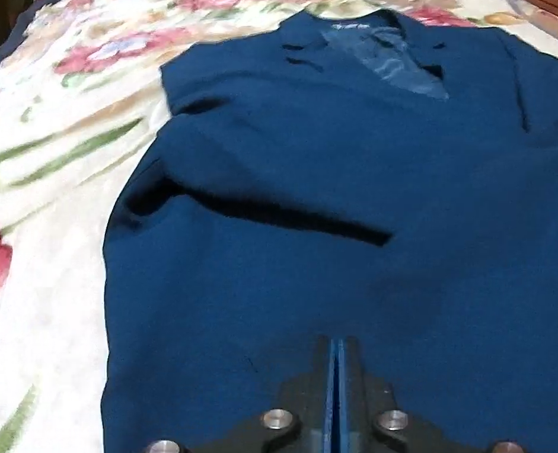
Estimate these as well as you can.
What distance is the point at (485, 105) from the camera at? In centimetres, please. around 26.1 cm
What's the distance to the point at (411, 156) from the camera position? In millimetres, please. around 187 mm
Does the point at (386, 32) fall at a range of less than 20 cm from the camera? no
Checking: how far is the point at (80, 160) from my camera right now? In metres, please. around 0.242 m
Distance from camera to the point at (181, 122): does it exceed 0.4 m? no
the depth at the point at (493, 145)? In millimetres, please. around 197 mm
